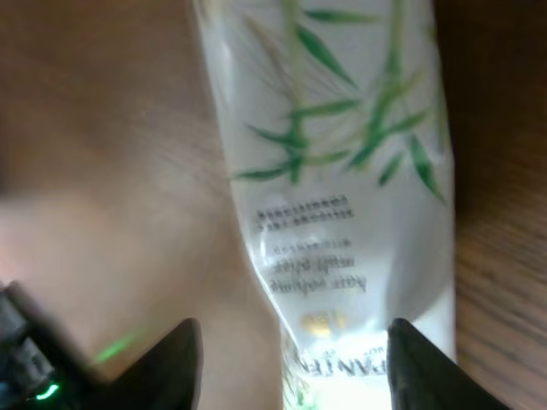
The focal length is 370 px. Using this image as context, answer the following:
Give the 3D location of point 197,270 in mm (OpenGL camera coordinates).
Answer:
(-41, -36, -203)

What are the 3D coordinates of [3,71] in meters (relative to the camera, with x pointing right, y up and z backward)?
(-0.204, 0.102, -0.286)

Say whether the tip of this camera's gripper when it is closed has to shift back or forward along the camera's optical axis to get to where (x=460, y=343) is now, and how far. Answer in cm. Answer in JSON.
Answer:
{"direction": "forward", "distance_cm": 2.1}

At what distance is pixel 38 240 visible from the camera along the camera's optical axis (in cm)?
38.5

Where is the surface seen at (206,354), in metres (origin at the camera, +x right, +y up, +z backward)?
(-0.041, -0.093, -0.231)

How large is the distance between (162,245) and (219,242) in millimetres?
54

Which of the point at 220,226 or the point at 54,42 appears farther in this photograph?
the point at 54,42

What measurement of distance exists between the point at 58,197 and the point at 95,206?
0.208ft

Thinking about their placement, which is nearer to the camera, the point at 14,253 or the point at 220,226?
the point at 220,226

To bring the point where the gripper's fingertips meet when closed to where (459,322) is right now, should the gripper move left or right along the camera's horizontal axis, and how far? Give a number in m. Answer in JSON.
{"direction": "right", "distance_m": 0.055}

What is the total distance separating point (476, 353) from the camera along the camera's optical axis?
11.3 centimetres

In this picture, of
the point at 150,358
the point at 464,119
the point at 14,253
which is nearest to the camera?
the point at 150,358

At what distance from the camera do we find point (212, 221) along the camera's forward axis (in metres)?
0.18

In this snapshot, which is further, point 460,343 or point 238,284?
point 238,284

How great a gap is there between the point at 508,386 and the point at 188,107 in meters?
0.16

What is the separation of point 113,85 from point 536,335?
0.21m

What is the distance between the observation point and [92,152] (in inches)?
9.27

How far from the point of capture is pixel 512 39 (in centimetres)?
8.1

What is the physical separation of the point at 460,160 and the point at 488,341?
0.06 metres

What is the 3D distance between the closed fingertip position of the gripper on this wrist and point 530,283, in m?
0.07

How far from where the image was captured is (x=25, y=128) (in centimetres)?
29.8

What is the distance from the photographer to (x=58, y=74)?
23.0 centimetres

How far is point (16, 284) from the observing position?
532 mm

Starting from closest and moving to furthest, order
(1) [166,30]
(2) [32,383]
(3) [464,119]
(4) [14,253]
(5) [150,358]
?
(5) [150,358], (3) [464,119], (1) [166,30], (2) [32,383], (4) [14,253]

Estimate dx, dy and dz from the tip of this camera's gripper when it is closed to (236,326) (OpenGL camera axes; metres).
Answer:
(-0.023, -0.030, -0.103)

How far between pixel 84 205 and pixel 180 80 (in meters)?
0.16

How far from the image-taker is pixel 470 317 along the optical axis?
0.11 m
